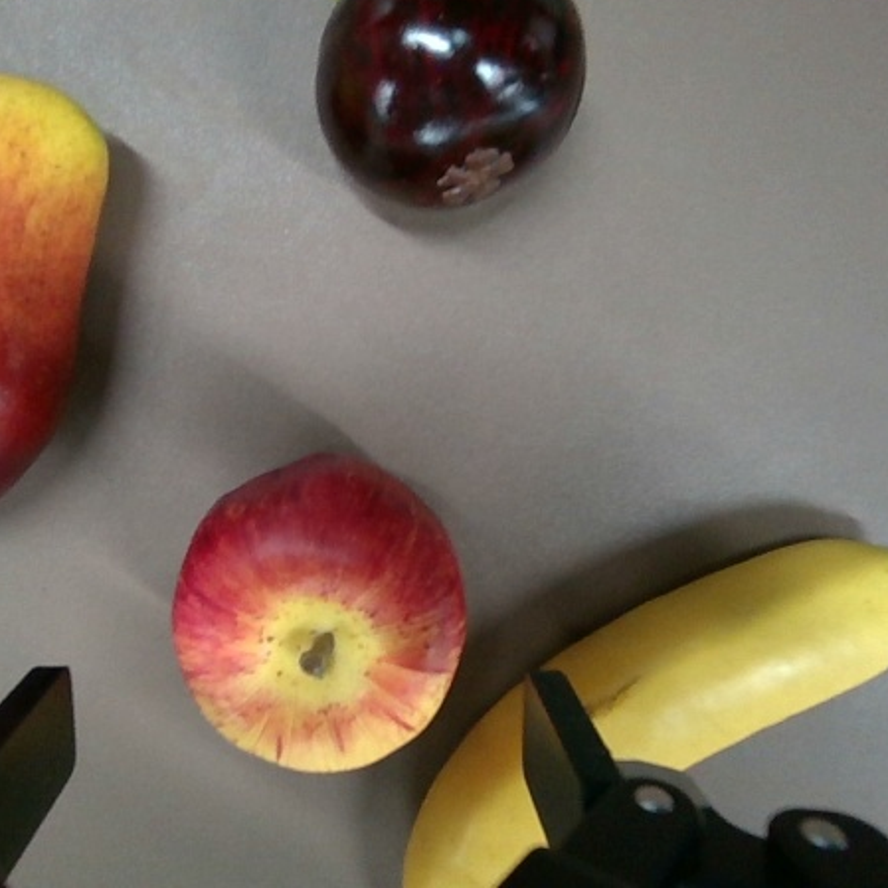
Question: To push the banana off the nearer of the photo's left and right edges, which side of it do I poke, right or left?
Answer: left

Question: If the gripper's shell got scuffed by the banana, which side, right or left in the camera's view, would the scuff least likely be on?
Answer: left

